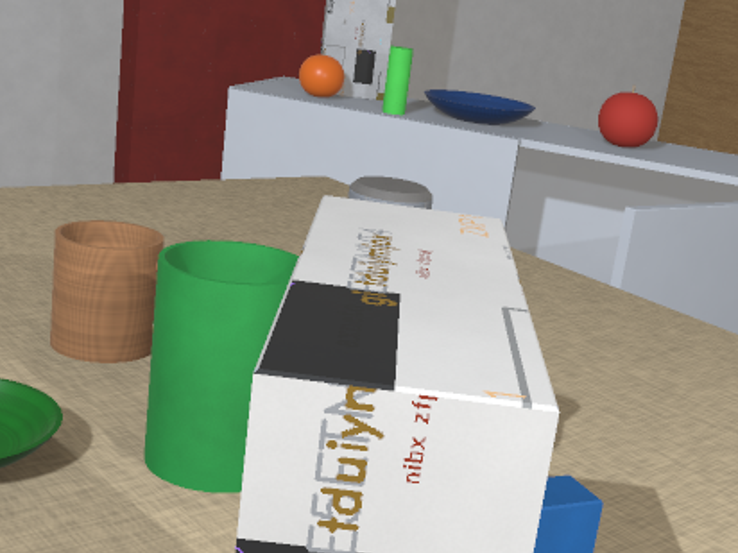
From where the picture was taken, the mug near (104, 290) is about 715 mm away.
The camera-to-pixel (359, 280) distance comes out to 275 mm.
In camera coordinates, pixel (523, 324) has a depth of 257 mm.
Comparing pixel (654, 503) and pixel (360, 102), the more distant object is pixel (360, 102).
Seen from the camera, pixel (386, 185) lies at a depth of 710 mm.
